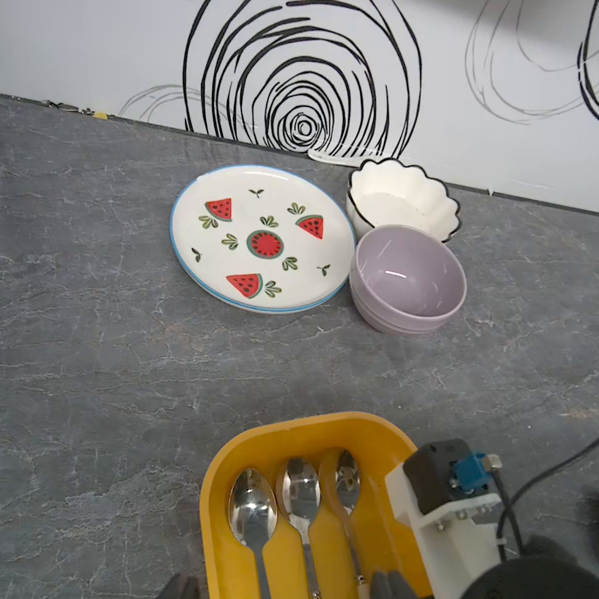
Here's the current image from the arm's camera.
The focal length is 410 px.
If the arm must approach the silver spoon at (252, 501) from the side without crossing over the silver-bowled spoon at (346, 465) in the image, should it come from the left or right?

Left.

For a person facing the camera, which one is on their right, the silver spoon at (252, 501) or the silver-bowled spoon at (346, 465)?

The silver spoon.

